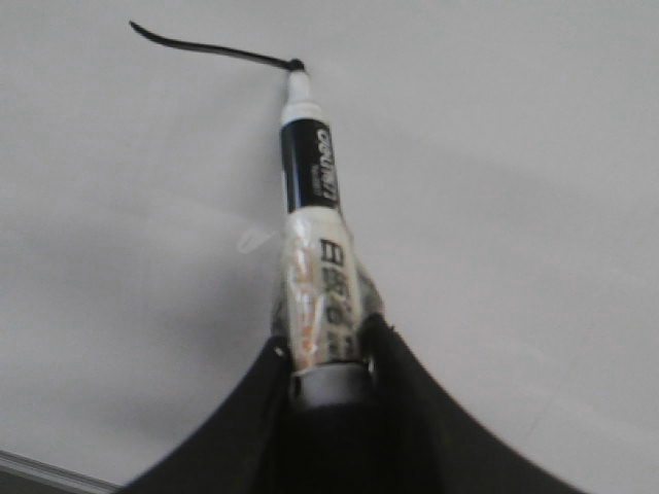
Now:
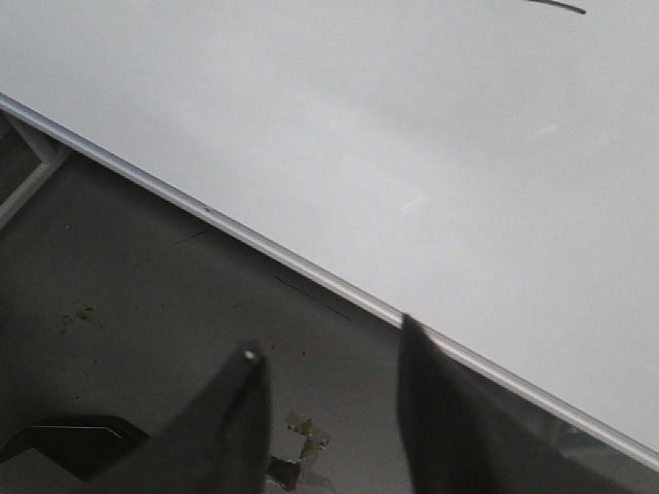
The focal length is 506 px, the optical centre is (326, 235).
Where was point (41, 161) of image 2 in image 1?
out of view
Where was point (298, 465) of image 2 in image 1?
out of view
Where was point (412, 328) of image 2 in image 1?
on the gripper
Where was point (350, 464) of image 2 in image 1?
out of view
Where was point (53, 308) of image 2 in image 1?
out of view
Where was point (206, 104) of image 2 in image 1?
out of view
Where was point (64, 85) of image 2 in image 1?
out of view
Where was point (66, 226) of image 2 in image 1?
out of view
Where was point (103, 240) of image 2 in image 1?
out of view
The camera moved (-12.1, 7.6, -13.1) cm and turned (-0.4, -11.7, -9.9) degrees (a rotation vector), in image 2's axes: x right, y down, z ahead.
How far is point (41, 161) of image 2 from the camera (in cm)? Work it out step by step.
In image 1: out of view, so can't triangulate
Depth by eye ≈ 115.3 cm
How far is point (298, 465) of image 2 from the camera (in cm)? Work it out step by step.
In image 1: out of view, so can't triangulate
Depth by eye ≈ 102.4 cm
